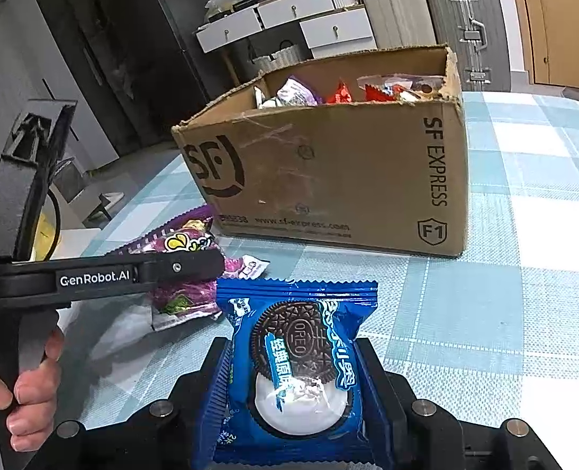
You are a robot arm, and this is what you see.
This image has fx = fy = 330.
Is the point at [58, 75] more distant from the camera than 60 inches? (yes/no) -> Yes
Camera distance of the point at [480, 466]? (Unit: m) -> Approximately 0.056 metres.
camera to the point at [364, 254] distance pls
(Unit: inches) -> Somewhere near 9.4 inches.
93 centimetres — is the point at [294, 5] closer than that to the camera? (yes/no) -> No
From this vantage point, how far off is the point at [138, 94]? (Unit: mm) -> The depth is 2406 millimetres.
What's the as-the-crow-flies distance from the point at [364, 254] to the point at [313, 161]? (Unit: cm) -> Straight line: 8.1 centimetres.
